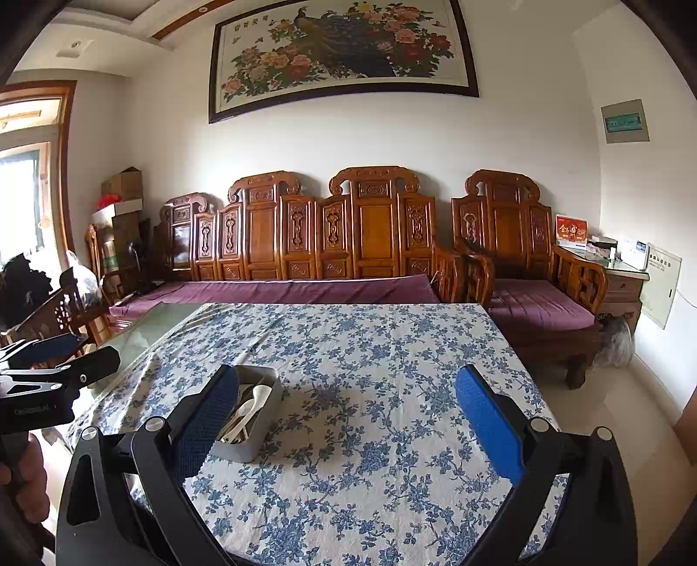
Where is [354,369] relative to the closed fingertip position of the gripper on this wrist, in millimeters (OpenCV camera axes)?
(15, 137, 472)

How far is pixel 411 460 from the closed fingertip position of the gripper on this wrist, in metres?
0.339

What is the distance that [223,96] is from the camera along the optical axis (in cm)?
136.6

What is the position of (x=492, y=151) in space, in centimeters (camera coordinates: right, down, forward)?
(89.4, -87.5, 130.0)

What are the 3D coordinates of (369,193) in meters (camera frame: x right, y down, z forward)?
(0.130, -0.578, 1.477)

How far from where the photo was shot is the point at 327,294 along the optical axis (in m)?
1.328

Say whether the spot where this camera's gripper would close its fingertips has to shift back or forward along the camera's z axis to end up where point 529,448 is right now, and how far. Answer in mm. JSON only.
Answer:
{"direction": "back", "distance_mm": 71}

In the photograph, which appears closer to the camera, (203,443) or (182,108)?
(203,443)

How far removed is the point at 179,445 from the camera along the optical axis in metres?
0.062

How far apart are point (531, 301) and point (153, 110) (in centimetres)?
304.8

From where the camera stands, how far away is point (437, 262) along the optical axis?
134.5 cm

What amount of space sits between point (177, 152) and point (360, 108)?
141.9 cm

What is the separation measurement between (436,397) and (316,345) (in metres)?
0.346

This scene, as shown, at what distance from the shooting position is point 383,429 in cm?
42.8

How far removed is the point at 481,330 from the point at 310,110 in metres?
1.558

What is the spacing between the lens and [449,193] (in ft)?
4.739

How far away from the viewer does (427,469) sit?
0.337 m

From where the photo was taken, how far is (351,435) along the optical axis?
0.422 meters

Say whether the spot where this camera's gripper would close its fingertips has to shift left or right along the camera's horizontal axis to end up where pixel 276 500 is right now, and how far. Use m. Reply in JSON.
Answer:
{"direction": "left", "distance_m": 0.104}

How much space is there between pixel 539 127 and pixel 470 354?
1663 millimetres

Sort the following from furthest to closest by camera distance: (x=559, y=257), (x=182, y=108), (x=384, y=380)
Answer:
(x=182, y=108) → (x=559, y=257) → (x=384, y=380)

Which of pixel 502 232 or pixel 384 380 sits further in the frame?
pixel 502 232

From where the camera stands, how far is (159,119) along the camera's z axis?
1.475 m

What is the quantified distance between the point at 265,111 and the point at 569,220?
2114mm

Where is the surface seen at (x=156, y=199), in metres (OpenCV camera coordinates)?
(-1.588, -0.788, 1.715)

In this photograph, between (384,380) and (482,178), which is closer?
(384,380)

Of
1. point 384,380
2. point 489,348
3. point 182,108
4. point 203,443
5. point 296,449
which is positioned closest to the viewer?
point 203,443
